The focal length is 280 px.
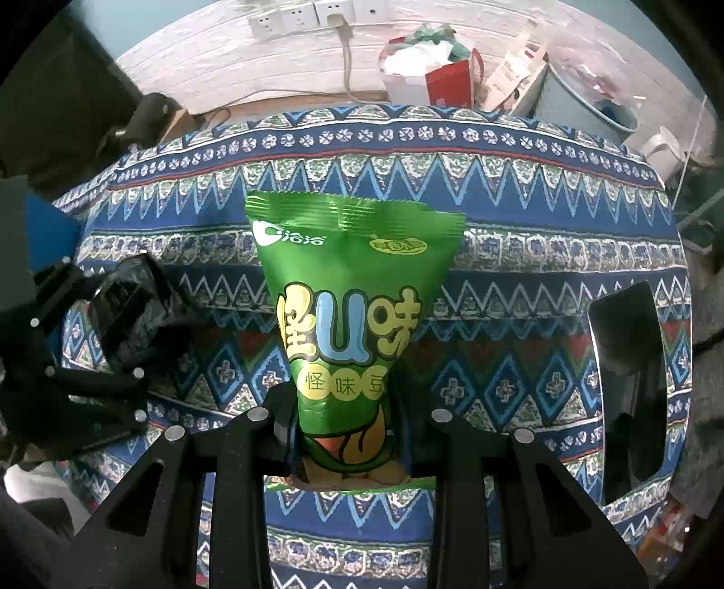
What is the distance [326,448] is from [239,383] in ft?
0.362

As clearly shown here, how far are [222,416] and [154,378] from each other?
6.9cm

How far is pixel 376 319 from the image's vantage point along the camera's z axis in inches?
3.03

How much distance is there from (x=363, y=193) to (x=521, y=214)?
0.107m

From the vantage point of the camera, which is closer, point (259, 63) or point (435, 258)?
point (435, 258)

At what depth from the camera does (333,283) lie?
0.077 meters

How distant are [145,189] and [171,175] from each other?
3.7 cm

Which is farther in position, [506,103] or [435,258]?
[506,103]

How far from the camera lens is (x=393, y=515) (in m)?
0.129

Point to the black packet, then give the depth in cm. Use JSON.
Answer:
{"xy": [131, 312], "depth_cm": 14.6}

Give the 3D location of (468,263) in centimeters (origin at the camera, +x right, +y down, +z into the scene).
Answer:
(7.3, -1.9, 16.1)

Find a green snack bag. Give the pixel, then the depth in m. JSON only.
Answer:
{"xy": [348, 290], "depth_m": 0.077}

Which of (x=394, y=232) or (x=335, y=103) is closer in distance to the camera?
(x=394, y=232)

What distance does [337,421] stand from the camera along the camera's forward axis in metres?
0.077

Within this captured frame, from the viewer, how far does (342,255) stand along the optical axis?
0.080m

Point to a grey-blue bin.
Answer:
(583, 104)

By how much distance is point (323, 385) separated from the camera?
0.250 feet

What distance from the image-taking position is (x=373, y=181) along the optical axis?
17.1 cm

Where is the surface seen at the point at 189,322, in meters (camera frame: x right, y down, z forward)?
(-0.102, 0.019, 0.156)

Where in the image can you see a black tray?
[629,389]

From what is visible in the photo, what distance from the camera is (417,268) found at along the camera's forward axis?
0.081 metres
